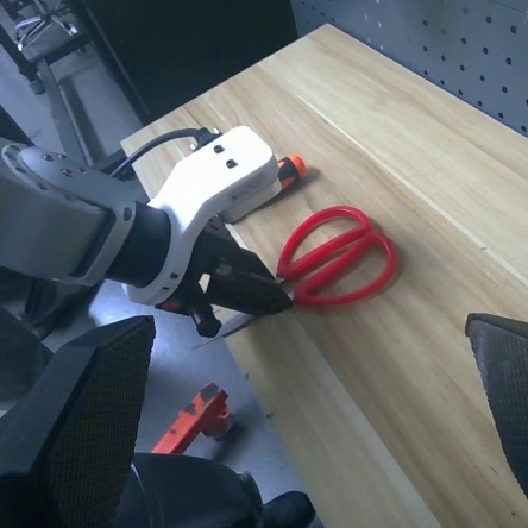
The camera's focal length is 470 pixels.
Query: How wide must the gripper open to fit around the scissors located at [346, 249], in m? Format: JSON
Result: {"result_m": 0.077}
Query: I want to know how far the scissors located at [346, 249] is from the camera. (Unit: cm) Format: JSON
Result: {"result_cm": 36.4}
